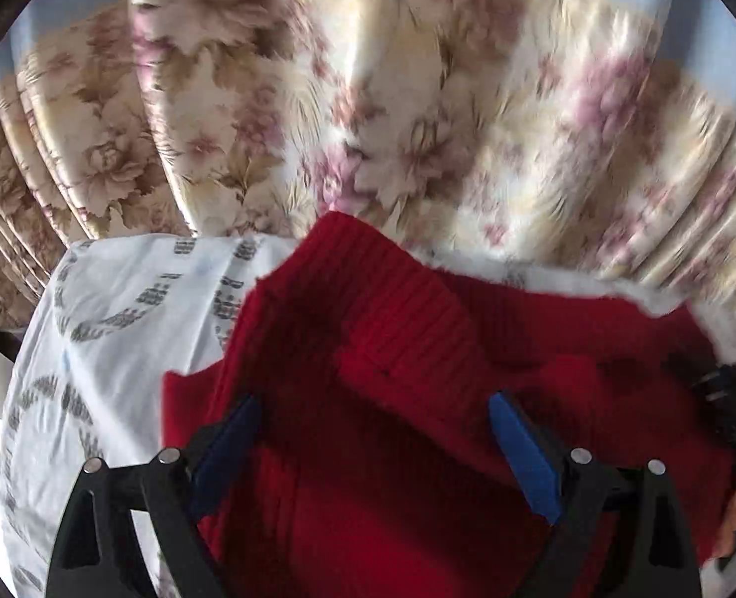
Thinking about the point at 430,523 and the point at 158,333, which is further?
the point at 158,333

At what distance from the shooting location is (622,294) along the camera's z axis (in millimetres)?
220

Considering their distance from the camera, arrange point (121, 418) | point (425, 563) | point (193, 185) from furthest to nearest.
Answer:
point (193, 185) → point (121, 418) → point (425, 563)

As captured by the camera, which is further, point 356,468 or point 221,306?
point 221,306

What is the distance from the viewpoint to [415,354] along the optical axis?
0.11 metres

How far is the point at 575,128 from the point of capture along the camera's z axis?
0.22 meters

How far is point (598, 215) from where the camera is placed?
39.4 cm

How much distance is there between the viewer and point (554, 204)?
295 mm

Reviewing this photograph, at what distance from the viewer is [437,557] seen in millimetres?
88

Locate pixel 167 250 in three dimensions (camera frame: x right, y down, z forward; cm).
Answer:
(-16.5, -4.0, 21.2)

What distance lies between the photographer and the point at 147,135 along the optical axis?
0.34 meters

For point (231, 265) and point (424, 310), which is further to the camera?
point (231, 265)

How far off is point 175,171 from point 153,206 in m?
0.16

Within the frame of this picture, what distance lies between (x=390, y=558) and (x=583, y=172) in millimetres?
364

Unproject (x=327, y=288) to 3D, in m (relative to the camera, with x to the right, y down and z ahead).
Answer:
(-0.016, -0.004, 0.120)

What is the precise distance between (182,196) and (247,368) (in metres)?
0.37

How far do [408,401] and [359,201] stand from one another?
0.27m

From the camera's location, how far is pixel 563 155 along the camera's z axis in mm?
249

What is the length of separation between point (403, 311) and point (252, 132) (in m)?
0.37

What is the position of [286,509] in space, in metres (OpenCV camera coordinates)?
(-0.032, 0.081, 0.095)

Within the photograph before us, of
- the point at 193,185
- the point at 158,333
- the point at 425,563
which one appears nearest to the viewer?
the point at 425,563

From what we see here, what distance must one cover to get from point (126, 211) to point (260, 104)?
28.3 cm

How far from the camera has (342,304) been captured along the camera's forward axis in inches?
4.75
